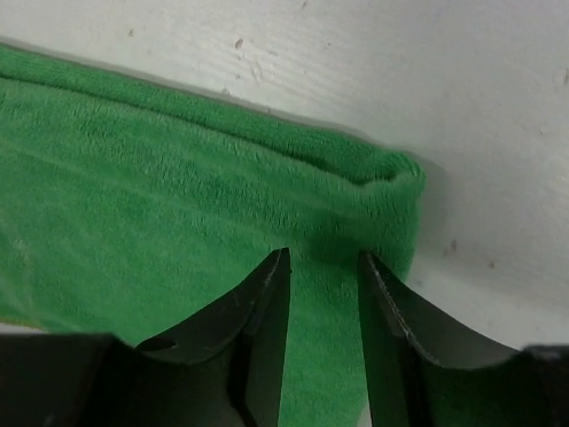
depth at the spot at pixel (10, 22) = 7.4 inches.
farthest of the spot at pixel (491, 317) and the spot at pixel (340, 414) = The spot at pixel (340, 414).
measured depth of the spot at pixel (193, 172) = 6.8 inches.
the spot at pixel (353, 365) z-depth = 7.2 inches.
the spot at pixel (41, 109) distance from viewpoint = 7.0 inches.
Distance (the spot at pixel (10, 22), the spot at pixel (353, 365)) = 7.7 inches.
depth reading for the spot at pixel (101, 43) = 6.9 inches.
